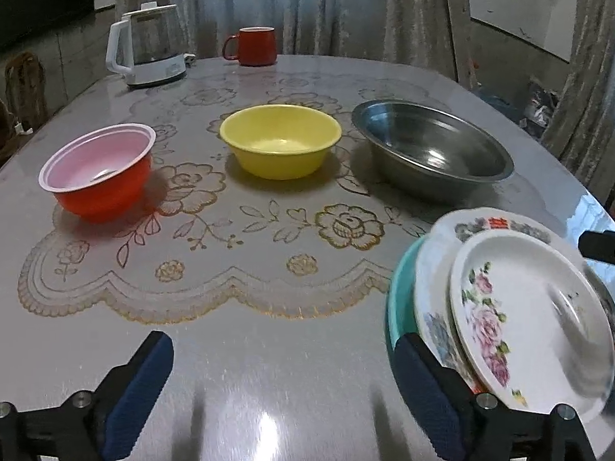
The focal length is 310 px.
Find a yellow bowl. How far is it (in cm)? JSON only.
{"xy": [281, 139], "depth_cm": 33.5}
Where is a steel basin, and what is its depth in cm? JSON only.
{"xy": [432, 156], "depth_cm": 32.6}
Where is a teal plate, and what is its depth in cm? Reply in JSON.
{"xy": [398, 299], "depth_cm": 18.5}
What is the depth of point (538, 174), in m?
0.34
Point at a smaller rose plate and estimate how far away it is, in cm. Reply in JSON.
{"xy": [536, 323], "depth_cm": 16.1}
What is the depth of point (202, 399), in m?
0.15
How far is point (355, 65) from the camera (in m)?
0.66
